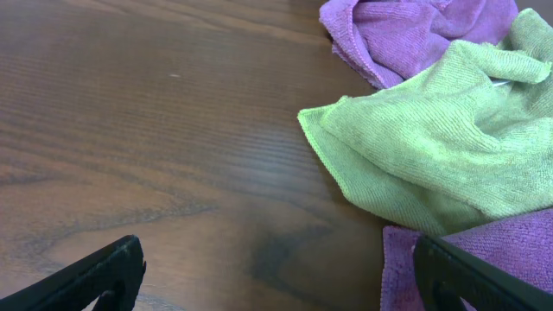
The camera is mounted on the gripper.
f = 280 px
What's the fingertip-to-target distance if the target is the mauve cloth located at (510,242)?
Roughly 14.1cm
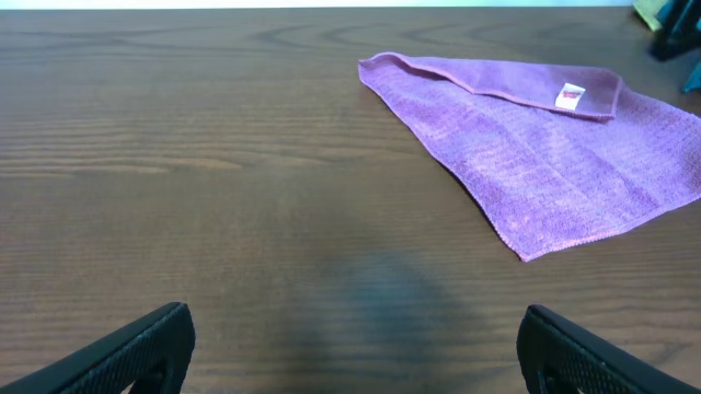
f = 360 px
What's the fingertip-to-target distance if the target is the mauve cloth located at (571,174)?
Roughly 30.5cm
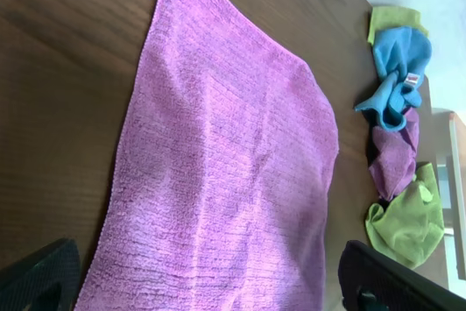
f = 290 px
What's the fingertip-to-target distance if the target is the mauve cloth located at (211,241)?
Roughly 15.8cm
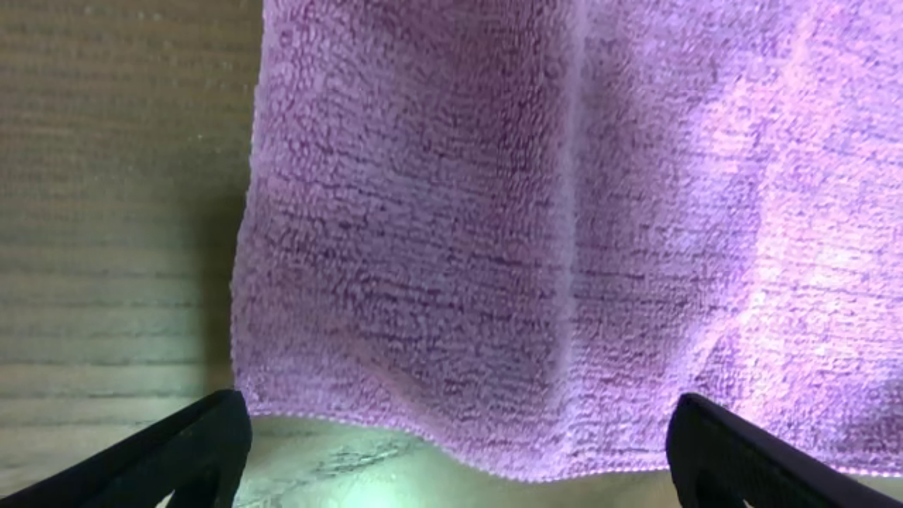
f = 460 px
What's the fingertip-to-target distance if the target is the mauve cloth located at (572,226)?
Roughly 6.4cm
